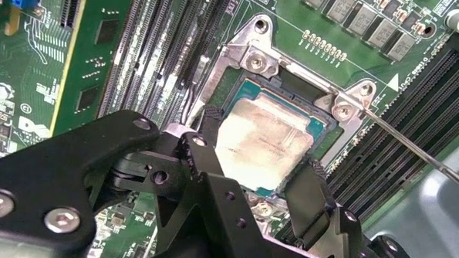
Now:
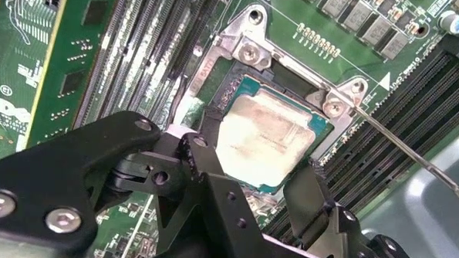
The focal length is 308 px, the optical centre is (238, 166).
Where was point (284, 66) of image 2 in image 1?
[291, 72]
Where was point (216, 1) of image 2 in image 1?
[222, 13]
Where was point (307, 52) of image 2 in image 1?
[314, 58]
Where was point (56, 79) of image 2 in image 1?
[72, 96]
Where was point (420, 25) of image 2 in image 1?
[427, 25]
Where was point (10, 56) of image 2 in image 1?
[29, 76]
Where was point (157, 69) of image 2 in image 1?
[168, 81]
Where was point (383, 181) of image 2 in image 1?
[397, 182]
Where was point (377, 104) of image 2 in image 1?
[387, 106]
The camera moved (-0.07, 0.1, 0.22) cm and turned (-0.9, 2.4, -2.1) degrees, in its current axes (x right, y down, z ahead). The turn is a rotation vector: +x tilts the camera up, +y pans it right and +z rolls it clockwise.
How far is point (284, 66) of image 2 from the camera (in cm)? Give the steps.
Match in image 1: (291, 72)
Lens distortion: small
Corrected for the turn = (291, 72) rotated by (0.9, -2.4, 2.1) degrees = (282, 69)
Shift in y = 69 - 66 = 3 px, too small to triangulate
Estimated depth ~ 13.2 cm
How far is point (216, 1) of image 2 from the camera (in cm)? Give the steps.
Match in image 1: (222, 13)
Lens distortion: small
Corrected for the turn = (222, 13) rotated by (0.9, -2.4, 2.1) degrees = (215, 6)
Shift in y = 6 - 1 = 5 px, too small to triangulate
Estimated depth ~ 12.0 cm
